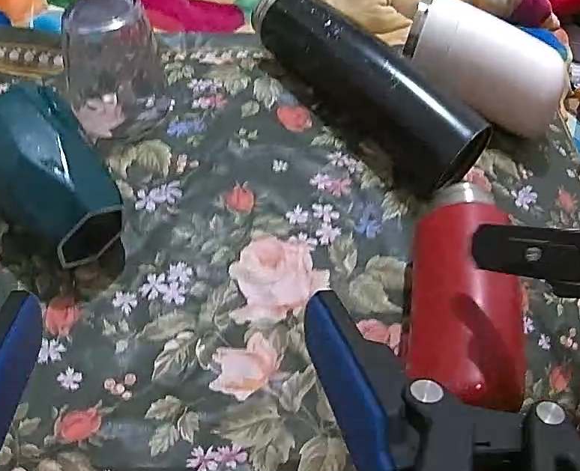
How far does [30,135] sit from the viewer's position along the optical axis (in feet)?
0.624

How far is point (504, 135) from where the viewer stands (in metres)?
0.358

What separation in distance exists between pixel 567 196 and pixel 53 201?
14.49 inches

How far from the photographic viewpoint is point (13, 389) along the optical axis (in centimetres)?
7.9

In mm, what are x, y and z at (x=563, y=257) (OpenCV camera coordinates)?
(88, 9, 127)

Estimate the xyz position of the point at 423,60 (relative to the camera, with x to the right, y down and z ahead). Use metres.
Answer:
(0.109, -0.129, 0.328)

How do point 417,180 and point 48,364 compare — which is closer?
point 48,364

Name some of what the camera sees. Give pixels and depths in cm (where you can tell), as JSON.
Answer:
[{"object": "white flask", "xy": [488, 62], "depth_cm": 31.0}, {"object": "floral tablecloth", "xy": [219, 298], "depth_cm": 22.8}, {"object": "inverted clear glass", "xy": [112, 66]}, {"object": "teal cup", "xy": [43, 174], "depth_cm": 18.7}]

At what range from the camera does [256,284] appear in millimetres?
236

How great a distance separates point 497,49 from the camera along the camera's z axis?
1.006 ft

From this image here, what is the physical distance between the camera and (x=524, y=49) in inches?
11.96

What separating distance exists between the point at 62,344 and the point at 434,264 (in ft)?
0.594

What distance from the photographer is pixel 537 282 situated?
27.4 centimetres

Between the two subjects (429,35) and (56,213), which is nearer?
(56,213)

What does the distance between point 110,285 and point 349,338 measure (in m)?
0.162

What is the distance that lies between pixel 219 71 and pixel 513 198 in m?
0.243

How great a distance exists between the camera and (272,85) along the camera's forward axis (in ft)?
1.086

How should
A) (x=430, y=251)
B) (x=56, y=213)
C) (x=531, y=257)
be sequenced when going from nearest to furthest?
1. (x=531, y=257)
2. (x=56, y=213)
3. (x=430, y=251)
